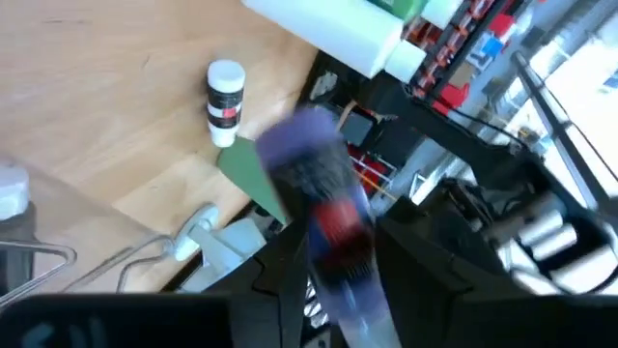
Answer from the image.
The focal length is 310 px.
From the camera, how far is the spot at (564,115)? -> 316.2 cm
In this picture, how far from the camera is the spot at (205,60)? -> 27.8 cm
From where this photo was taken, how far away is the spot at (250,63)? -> 35.6 cm
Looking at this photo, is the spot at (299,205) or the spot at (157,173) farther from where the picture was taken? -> the spot at (157,173)
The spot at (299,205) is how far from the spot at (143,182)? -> 25.2 cm
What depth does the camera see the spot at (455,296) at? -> 5.7 cm
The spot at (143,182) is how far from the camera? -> 30.0 cm
